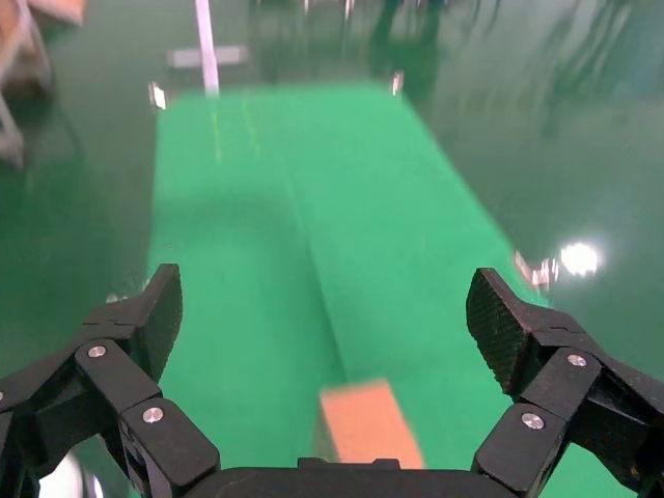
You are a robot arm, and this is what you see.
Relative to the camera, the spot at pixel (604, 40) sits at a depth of two hundred centimetres.
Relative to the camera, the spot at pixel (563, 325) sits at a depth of twelve centimetres.
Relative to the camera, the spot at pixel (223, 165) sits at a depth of eighty-eight centimetres.
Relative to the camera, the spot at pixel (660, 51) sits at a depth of one hundred ninety-two centimetres.
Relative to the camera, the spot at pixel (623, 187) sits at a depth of one hundred thirty-five centimetres.
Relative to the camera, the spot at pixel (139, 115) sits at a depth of one hundred sixty-six centimetres.
